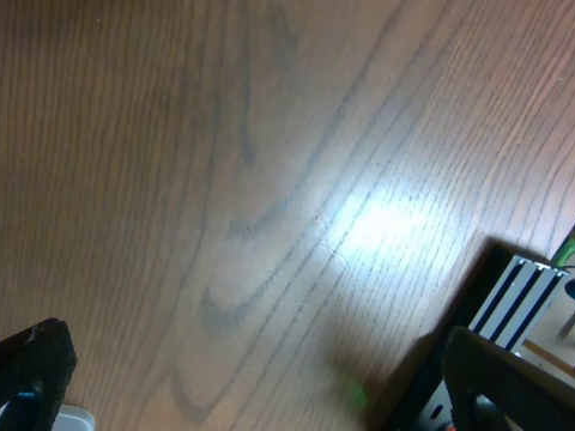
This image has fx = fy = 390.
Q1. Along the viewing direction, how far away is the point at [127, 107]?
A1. 225 millimetres

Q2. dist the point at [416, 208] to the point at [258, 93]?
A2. 144 millimetres

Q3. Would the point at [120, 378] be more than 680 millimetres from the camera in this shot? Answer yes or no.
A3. no

